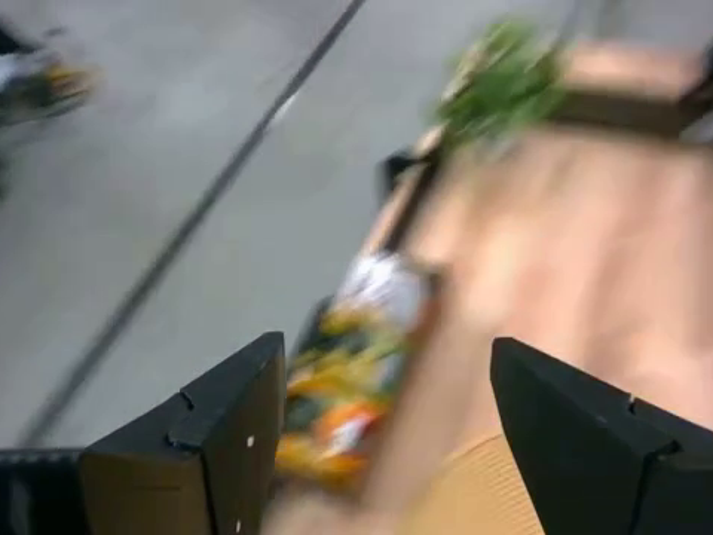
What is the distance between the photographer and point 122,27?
113.52 inches

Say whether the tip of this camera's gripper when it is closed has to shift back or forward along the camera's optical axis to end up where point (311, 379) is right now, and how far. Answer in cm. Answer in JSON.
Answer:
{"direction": "forward", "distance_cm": 33.4}

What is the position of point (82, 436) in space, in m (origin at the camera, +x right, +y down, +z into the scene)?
(-0.832, 0.512, 1.431)

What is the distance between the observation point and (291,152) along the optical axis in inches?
76.92

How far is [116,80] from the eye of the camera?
2.536m

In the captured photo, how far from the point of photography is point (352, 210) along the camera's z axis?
5.630 feet

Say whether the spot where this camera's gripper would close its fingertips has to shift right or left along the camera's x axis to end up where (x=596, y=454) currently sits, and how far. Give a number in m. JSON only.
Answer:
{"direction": "right", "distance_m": 0.026}

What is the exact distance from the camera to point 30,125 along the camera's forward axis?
2.447 m

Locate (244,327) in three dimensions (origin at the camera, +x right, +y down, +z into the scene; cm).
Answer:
(-36.0, 19.3, 153.6)

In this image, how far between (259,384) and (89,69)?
3175 millimetres

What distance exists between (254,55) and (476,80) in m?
2.147

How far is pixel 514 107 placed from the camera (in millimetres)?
563

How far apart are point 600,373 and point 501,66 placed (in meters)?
0.349

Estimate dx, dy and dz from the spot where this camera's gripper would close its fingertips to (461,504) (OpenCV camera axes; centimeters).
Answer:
(8.5, 19.2, 31.8)

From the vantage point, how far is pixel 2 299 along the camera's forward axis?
1.806 metres

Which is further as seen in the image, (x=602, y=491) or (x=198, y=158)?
(x=198, y=158)

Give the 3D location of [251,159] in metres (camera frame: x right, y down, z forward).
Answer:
(-0.432, -0.443, 1.980)

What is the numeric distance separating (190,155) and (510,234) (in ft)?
5.918

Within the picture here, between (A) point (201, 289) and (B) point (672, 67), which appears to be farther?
(A) point (201, 289)

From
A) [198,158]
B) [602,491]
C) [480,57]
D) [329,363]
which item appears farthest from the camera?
[198,158]

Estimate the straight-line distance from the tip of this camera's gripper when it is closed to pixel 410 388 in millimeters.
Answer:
403

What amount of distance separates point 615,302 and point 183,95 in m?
2.320

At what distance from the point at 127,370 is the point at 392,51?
174.7 cm

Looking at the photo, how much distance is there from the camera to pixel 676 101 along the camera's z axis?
608 mm

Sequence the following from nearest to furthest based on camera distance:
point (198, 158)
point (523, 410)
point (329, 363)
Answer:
1. point (523, 410)
2. point (329, 363)
3. point (198, 158)

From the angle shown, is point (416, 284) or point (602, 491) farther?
point (416, 284)

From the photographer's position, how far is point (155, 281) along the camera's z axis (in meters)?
1.713
